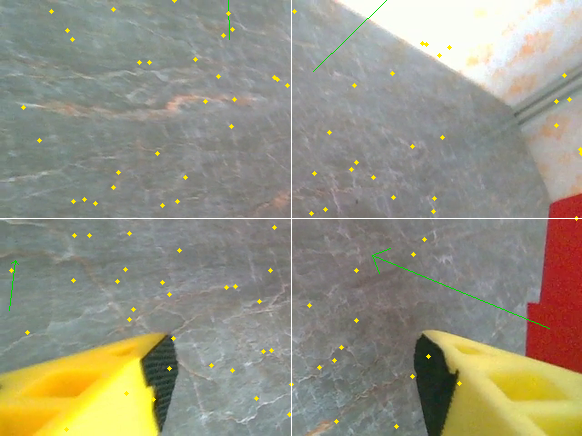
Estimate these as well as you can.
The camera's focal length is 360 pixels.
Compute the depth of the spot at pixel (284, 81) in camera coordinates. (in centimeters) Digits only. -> 36.5
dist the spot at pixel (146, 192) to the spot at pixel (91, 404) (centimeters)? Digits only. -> 19.3
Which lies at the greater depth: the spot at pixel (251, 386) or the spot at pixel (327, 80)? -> spot at pixel (327, 80)
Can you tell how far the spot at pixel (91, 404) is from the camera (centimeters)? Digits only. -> 6.4
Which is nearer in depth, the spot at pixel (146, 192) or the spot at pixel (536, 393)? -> spot at pixel (536, 393)
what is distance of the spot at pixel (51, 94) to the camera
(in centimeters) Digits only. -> 23.3
